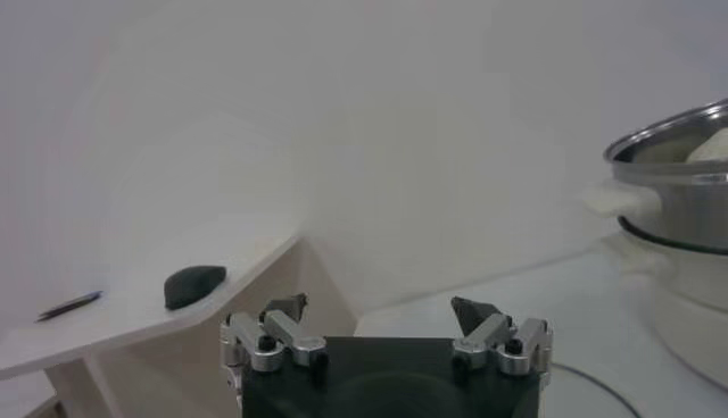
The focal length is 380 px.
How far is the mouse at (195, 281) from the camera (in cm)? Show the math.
Real size ≈ 8.8 cm
Endpoints: (165, 297), (225, 267)
Size in the image = √((225 - 165)² + (297 - 267)²) = 67 px
Distance = focal length × real size / size in the image = 380 × 8.8 / 67 = 49.9 cm
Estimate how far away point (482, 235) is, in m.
0.69
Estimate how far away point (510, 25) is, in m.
0.60
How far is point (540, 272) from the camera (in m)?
0.67
